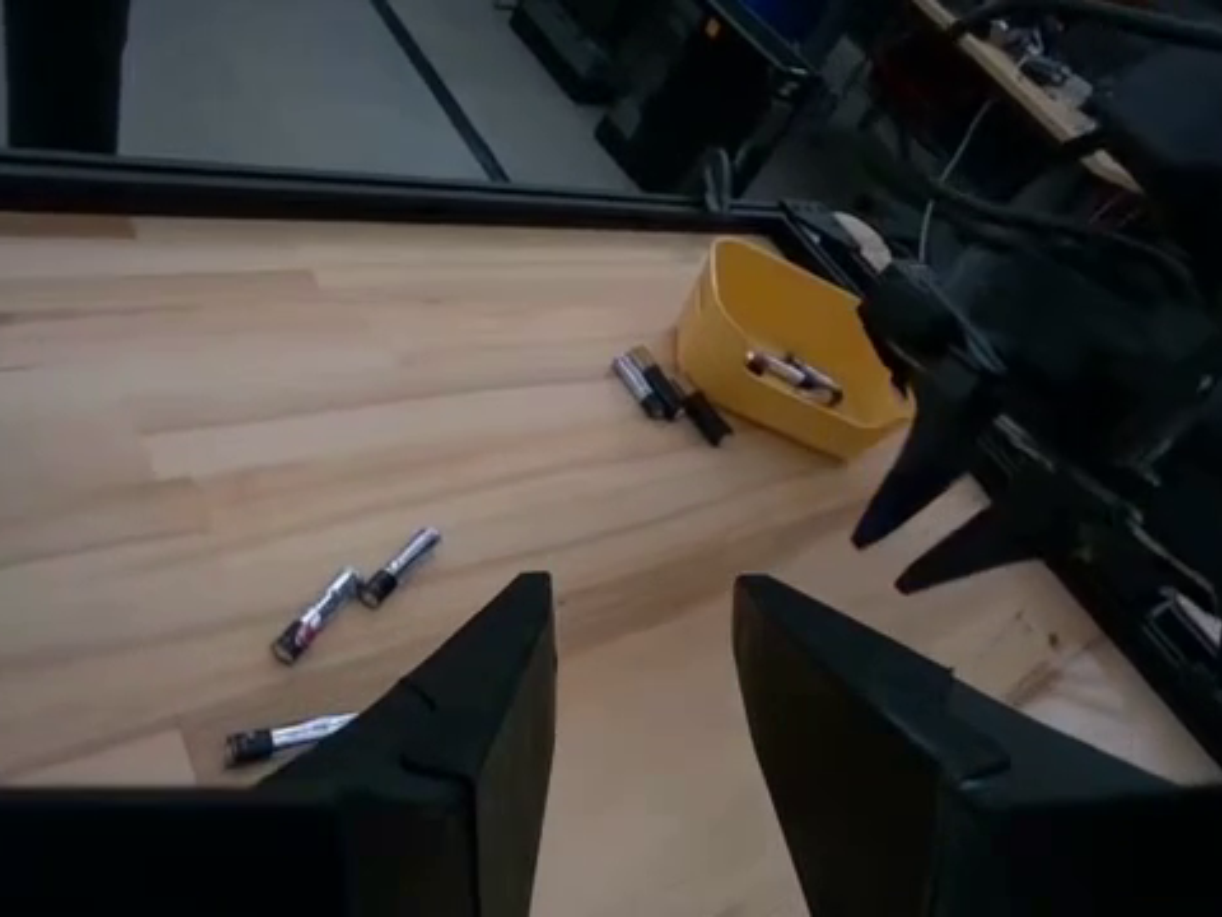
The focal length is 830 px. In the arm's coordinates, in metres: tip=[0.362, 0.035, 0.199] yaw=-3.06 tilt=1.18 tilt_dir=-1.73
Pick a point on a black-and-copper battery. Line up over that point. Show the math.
Black-and-copper battery: at (294, 640)
Going straight down, the gripper lands: below the picture
Offset right in the picture ≈ -0.015 m
Offset up in the picture ≈ 0.094 m
Picture right, in the arm's axes = (cos(yaw), sin(yaw)) = (cos(-3.06), sin(-3.06)) = (-0.997, -0.082)
Picture up, in the arm's axes = (-sin(yaw), cos(yaw)) = (0.082, -0.997)
Move = offset right * picture right + offset up * picture up = -0.015 * (-0.997, -0.082) + 0.094 * (0.082, -0.997) = (0.023, -0.092) m
Target = tip + move = (0.362, 0.035) + (0.023, -0.092) = (0.385, -0.057) m
Distance to move = sqrt(0.023^2 + (-0.092)^2) = 0.095 m
Lined up before the move (within 0.02 m)? 0.095 >= 0.02, so no
